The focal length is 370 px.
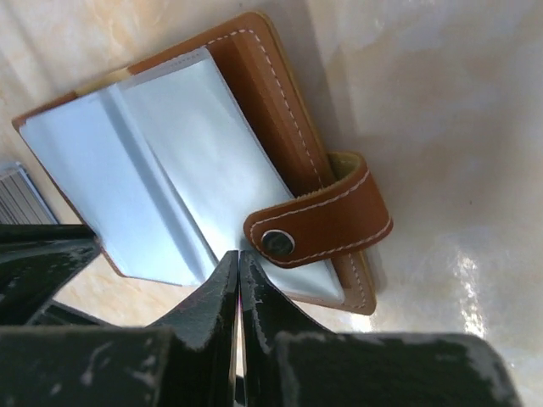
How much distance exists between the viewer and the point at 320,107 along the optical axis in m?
0.10

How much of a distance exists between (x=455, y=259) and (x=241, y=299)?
6.2cm

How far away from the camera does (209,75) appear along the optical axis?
0.10 m

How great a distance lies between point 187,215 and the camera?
0.499 feet

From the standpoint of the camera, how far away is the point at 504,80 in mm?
78

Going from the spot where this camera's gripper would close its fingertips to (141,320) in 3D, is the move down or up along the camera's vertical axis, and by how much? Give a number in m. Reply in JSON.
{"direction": "down", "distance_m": 0.071}

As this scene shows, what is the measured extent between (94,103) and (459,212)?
13.0 centimetres

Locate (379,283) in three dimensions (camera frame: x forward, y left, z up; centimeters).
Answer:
(12.7, -3.7, -2.7)

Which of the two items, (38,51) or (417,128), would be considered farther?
(38,51)

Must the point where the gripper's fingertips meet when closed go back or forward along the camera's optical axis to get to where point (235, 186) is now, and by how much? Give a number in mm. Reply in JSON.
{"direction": "back", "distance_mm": 23}

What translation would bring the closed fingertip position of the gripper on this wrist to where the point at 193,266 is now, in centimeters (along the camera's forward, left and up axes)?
(2.3, 2.4, -0.8)

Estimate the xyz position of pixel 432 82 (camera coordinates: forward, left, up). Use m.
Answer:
(0.085, -0.036, 0.027)

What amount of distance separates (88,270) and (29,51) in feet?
0.59

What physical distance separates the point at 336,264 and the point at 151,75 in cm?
8.7

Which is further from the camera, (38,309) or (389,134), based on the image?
(38,309)

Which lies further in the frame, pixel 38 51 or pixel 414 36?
pixel 38 51

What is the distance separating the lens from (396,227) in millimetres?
111

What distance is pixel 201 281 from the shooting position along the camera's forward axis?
176 millimetres

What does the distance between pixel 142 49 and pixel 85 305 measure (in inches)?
12.02

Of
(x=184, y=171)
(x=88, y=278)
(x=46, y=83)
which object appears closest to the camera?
(x=184, y=171)

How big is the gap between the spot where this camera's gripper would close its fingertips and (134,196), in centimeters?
5.6

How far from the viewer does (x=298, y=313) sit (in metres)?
0.09

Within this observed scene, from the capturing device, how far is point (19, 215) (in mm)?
233

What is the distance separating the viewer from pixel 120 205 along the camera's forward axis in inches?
6.68

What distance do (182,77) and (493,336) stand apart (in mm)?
124

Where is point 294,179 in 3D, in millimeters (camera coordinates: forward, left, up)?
(112, -7, 7)

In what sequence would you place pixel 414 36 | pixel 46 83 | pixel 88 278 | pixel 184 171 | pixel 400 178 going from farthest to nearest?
1. pixel 88 278
2. pixel 46 83
3. pixel 184 171
4. pixel 400 178
5. pixel 414 36
